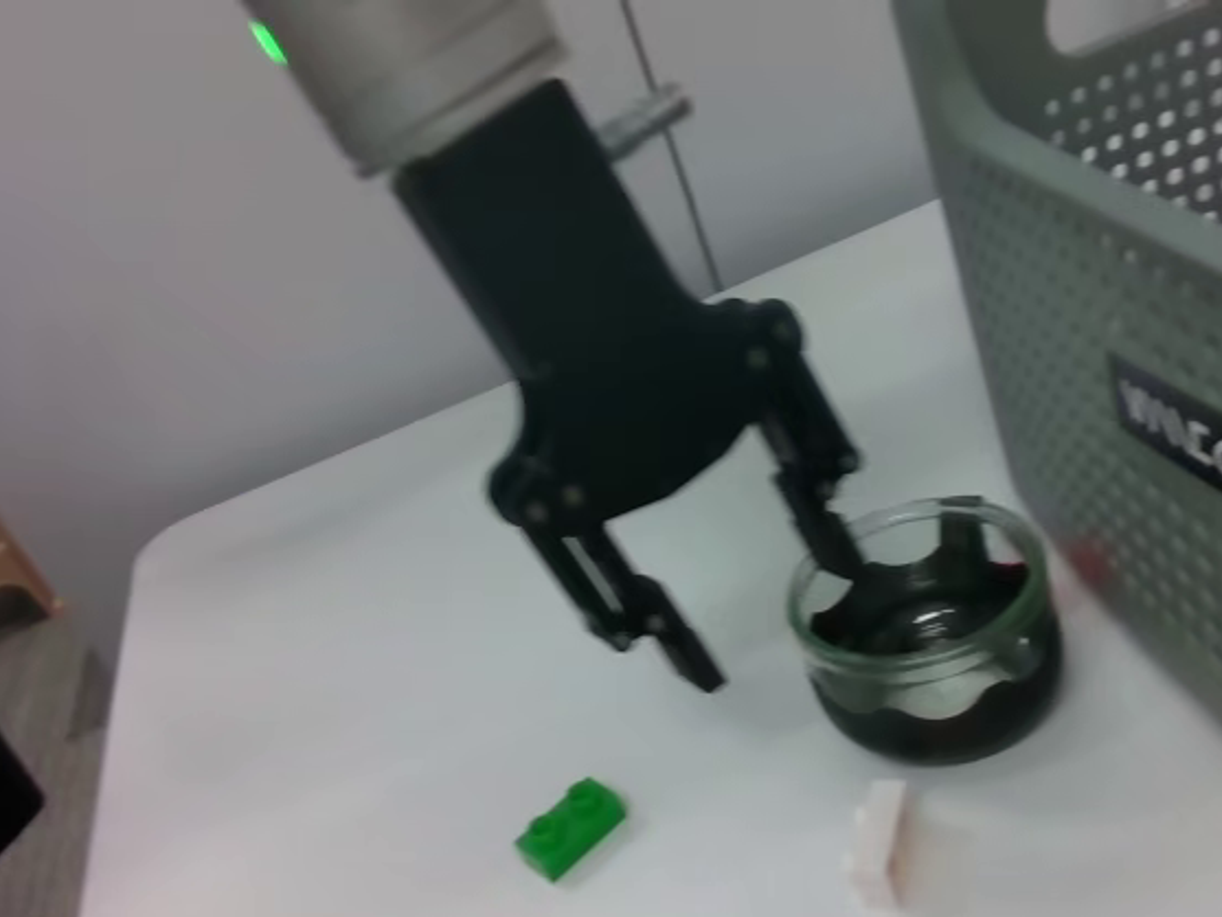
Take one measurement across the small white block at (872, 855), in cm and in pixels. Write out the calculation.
Physical size ≈ 3.3 cm
Edges: (868, 905), (879, 781)
Apparent size = √((879 - 868)² + (905 - 781)²) = 124 px
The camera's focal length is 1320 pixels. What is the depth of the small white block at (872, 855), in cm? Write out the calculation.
Distance from the camera = focal length · physical size / apparent size = 1320 · 3.3 / 124 = 35.1 cm
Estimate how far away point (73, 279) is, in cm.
62.3
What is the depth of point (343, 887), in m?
0.42
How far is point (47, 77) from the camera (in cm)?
57.7
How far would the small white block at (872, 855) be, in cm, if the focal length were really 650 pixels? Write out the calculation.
Distance from the camera = focal length · physical size / apparent size = 650 · 3.3 / 124 = 17.3 cm
